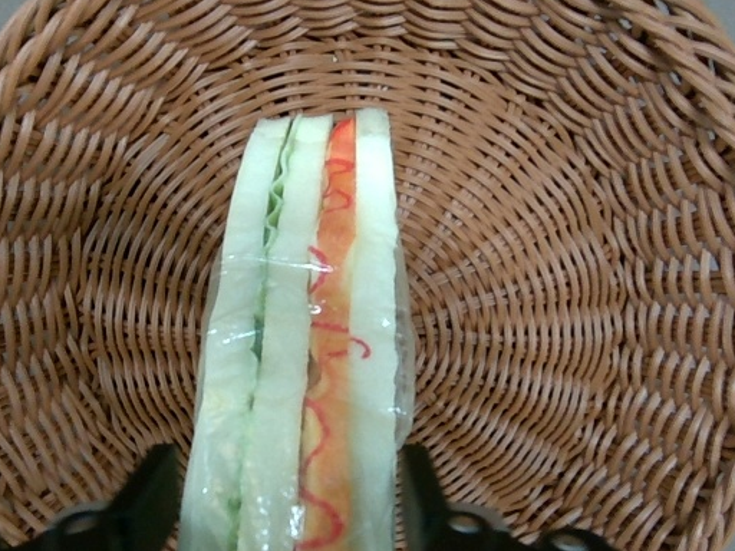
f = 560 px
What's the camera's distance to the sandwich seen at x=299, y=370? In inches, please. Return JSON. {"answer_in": 5.3}
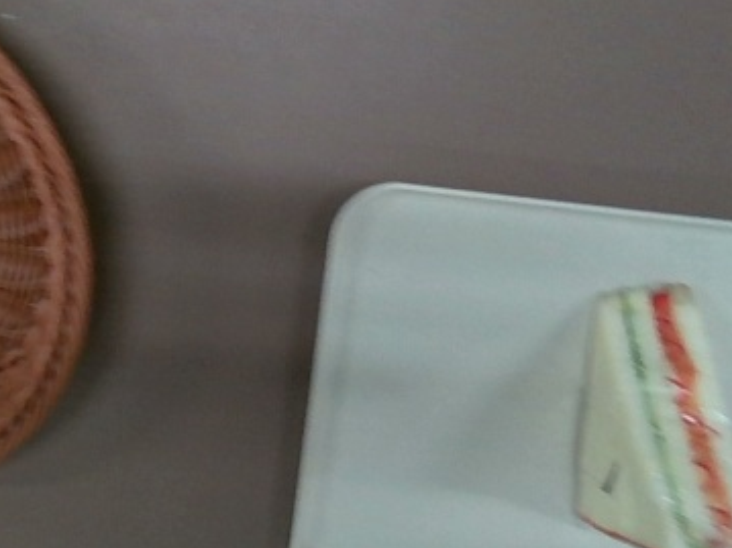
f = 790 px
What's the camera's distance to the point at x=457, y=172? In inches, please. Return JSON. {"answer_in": 17.3}
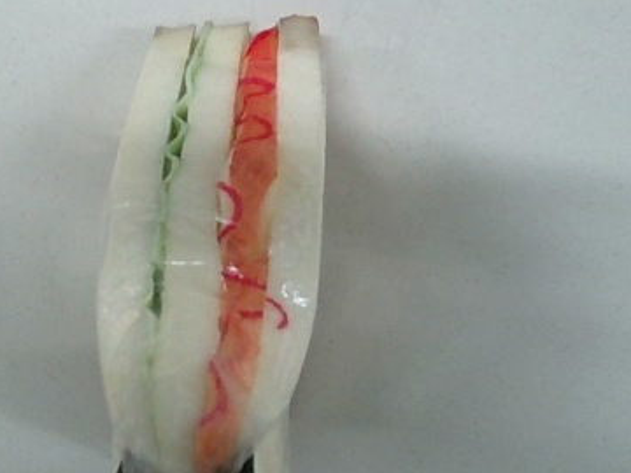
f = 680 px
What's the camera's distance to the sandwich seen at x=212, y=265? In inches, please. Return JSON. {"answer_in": 5.8}
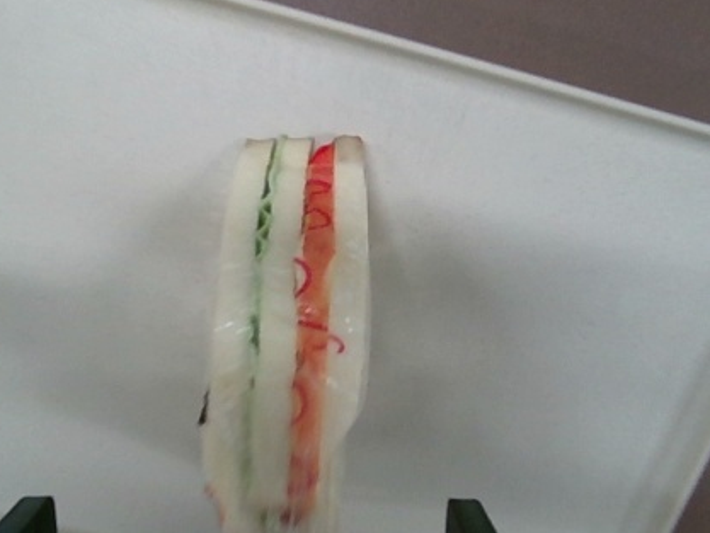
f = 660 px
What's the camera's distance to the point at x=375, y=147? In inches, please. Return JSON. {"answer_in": 10.1}
